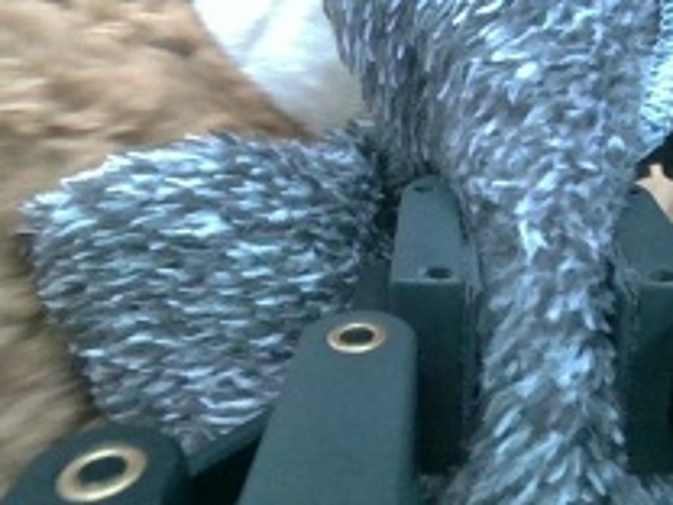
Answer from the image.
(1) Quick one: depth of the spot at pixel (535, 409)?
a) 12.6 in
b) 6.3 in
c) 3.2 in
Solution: c) 3.2 in
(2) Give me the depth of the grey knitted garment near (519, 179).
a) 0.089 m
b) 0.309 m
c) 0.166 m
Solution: a) 0.089 m
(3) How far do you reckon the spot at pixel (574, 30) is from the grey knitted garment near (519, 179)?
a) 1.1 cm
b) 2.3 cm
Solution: b) 2.3 cm
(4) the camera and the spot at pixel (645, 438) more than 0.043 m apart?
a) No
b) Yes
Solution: b) Yes
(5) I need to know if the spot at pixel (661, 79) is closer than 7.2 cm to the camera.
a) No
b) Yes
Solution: a) No
